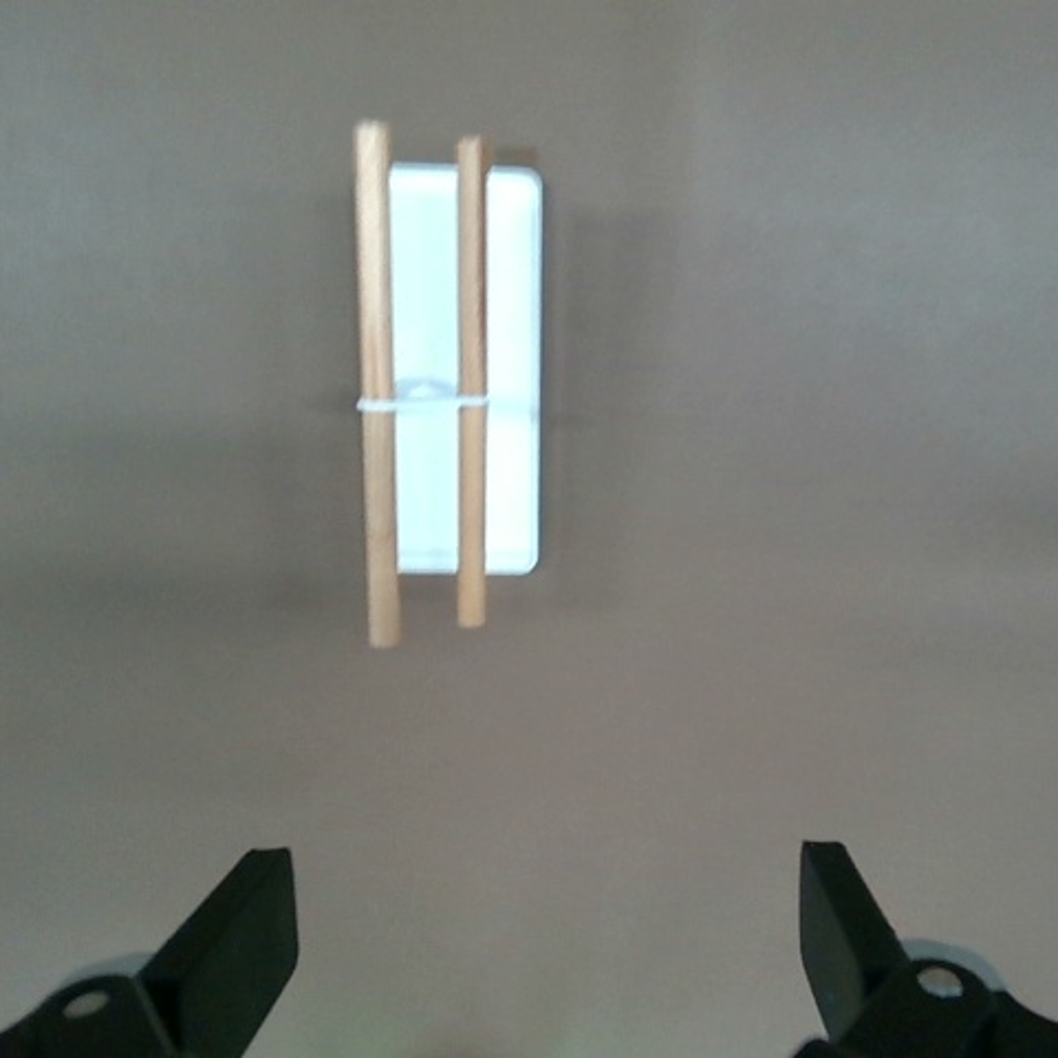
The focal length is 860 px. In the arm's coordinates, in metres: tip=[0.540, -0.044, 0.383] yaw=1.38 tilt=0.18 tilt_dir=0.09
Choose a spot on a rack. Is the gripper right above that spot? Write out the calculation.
Rack: at (441, 373)
Going straight down, the gripper lands at: (558, 480)
Error right in the picture ≈ -0.066 m
Error up in the picture ≈ 0.069 m
Picture right, in the arm's axes = (cos(yaw), sin(yaw)) = (cos(1.38), sin(1.38)) = (0.190, 0.982)
Picture up, in the arm's axes = (-sin(yaw), cos(yaw)) = (-0.982, 0.190)
Move = error right × picture right + error up × picture up = -0.066 × (0.190, 0.982) + 0.069 × (-0.982, 0.190) = (-0.080, -0.052) m
Target = tip + move = (0.540, -0.044) + (-0.080, -0.052) = (0.460, -0.096) m
Distance to move = √((-0.080)² + (-0.052)²) = 0.095 m
Lined up (within 0.02 m)? 0.095 ≥ 0.02, so no
